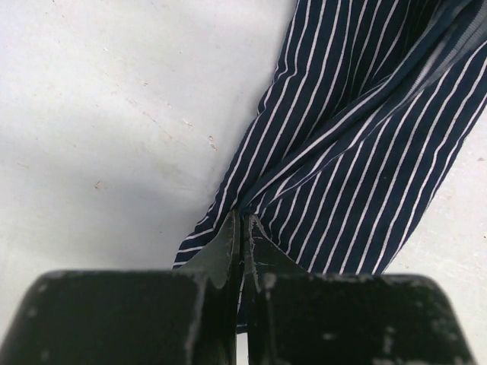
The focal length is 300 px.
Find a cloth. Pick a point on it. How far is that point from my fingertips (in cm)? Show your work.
Where the fingertips would meet: at (242, 220), depth ≈ 14.9 cm
Cloth: at (373, 103), depth ≈ 13.2 cm
Forward = object depth - fingertip depth = 13.2 - 14.9 = -1.7 cm
Right of the fingertips ≈ 5.9 cm
Down from the fingertips ≈ -5.4 cm
Straight-line distance = sqrt(forward^2 + right^2 + down^2) = sqrt((-1.7)^2 + 5.9^2 + (-5.4)^2) = 8.2 cm
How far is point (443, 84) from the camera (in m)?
0.130
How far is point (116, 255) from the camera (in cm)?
16.5
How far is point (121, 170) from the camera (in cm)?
15.7
